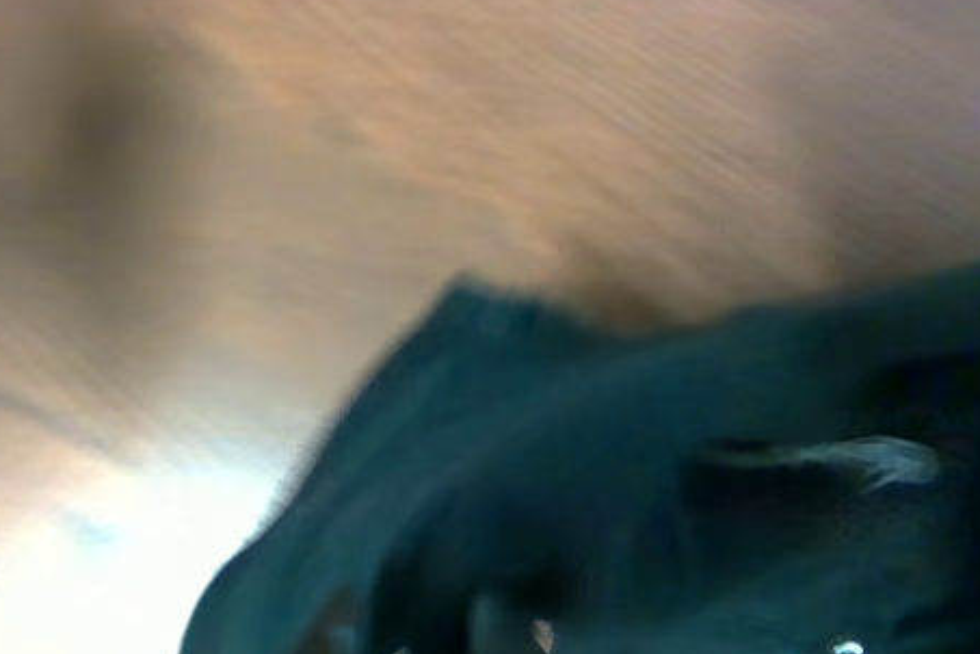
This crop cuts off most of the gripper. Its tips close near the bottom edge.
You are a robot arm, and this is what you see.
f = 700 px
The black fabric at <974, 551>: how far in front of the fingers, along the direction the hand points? Around 5.5 in forward.
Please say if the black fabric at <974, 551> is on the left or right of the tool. That's right.
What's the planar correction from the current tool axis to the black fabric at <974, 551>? It's 8.3 in right and 3.8 in down in the gripper's frame.
